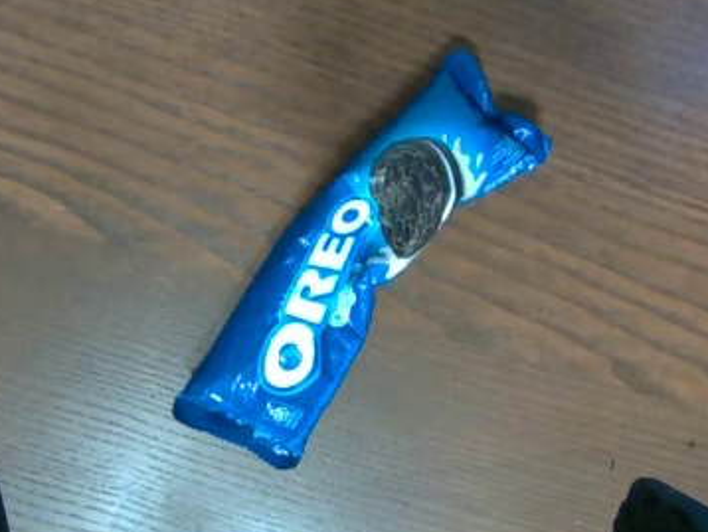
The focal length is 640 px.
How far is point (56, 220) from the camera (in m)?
0.291
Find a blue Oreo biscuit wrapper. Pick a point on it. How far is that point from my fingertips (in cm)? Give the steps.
Where the fingertips would meet: at (301, 514), depth ≈ 9.5 cm
Blue Oreo biscuit wrapper: at (457, 147), depth ≈ 26.1 cm
Forward = object depth - fingertip depth = 26.1 - 9.5 = 16.6 cm
Right of the fingertips ≈ 6.2 cm
Down from the fingertips ≈ -9.0 cm
Distance = √(forward² + right² + down²) = √(16.6² + 6.2² + (-9.0)²) = 19.9 cm
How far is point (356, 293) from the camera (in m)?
0.268
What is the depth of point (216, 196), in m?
0.292
